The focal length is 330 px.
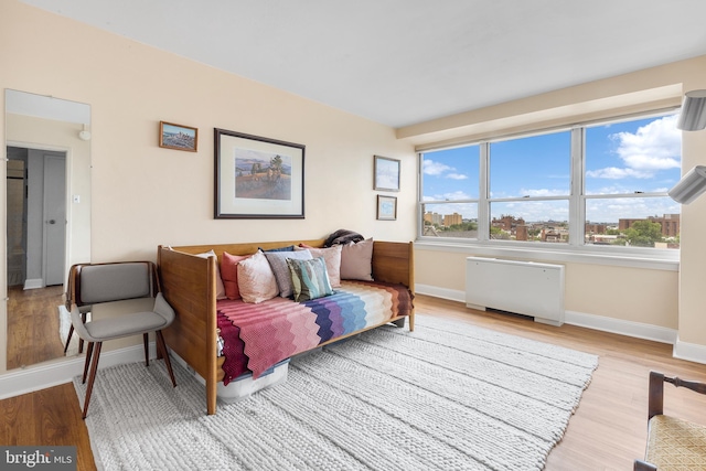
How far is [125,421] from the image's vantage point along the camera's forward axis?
178 cm

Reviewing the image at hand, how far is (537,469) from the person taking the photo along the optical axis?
1.47 metres

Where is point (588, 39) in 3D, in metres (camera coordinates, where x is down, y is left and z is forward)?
(-1.38, -1.66, 2.35)

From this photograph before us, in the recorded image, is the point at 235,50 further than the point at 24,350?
Yes

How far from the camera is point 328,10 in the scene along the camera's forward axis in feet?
6.77

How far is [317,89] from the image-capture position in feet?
11.0

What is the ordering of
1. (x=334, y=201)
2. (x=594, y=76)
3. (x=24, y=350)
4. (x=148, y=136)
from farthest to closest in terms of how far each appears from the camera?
(x=334, y=201) > (x=594, y=76) > (x=148, y=136) > (x=24, y=350)

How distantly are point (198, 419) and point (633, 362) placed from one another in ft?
10.3

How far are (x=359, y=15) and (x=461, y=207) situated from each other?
3.15m

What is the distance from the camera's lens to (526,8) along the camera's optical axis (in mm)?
2023

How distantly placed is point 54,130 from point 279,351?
6.82 ft

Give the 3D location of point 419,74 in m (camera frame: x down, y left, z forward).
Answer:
(-1.43, -0.59, 2.97)

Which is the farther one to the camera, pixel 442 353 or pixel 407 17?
pixel 442 353

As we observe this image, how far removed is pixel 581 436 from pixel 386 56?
109 inches

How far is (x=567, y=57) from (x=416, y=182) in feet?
8.74

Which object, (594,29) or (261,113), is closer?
(594,29)

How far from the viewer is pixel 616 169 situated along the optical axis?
3.45 metres

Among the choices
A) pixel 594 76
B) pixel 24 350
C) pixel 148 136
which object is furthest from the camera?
pixel 594 76

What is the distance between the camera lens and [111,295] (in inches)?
91.1

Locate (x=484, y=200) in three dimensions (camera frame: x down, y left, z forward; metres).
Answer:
(-0.47, -1.75, 4.44)

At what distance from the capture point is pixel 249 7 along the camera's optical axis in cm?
204

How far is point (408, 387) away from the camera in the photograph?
7.11 feet

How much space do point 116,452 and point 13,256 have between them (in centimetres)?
145
